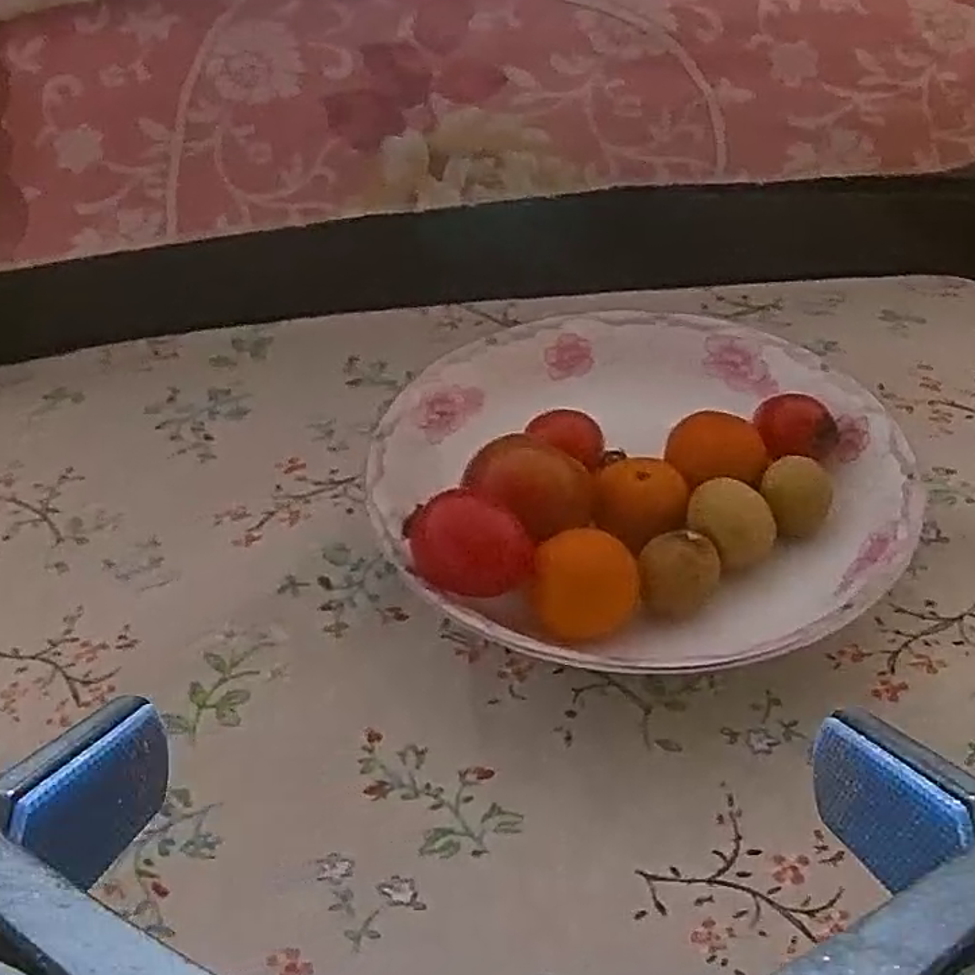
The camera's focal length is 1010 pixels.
Would a 42 cm slot accommodate the white flowered bowl widthwise? Return a boolean. Answer: true
Give me the depth of the white flowered bowl. Answer: Close to 39.0 cm.
Not the pixel distance, the real one: how far is the floral cloth @ x=399, y=805 from the white flowered bowl @ x=638, y=372? Answer: That's roughly 19.9 cm.
What is the depth value of the floral cloth @ x=399, y=805? Answer: Depth: 26.5 cm.
